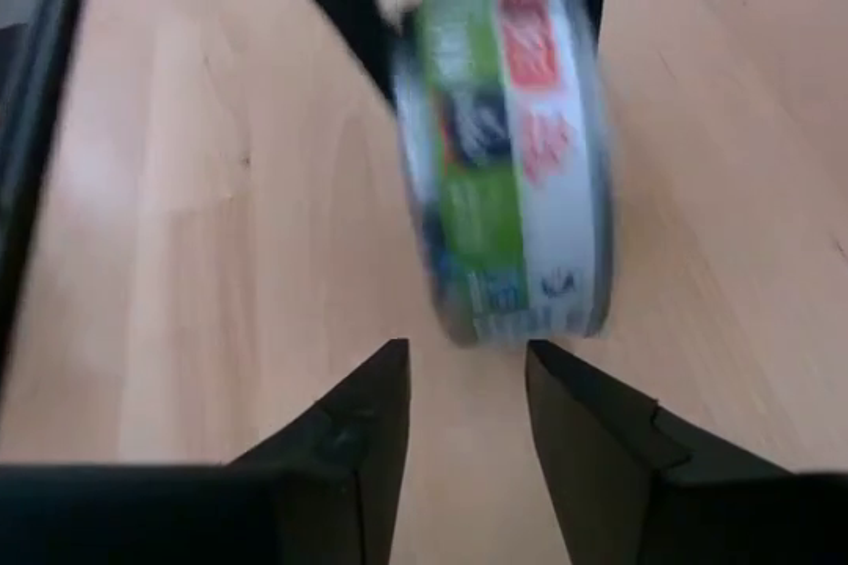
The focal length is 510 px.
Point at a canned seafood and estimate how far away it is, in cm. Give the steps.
Pixel: (493, 57)
Endpoints: (409, 176), (607, 158)
Size in the image = sqrt((607 - 409)**2 + (176 - 158)**2) = 199 px
Actual size ~ 3.6 cm
Distance = focal length * actual size / size in the image = 510 * 3.6 / 199 = 9.2 cm
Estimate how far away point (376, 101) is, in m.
0.206
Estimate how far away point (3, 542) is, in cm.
3.6
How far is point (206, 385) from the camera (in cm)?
16.5
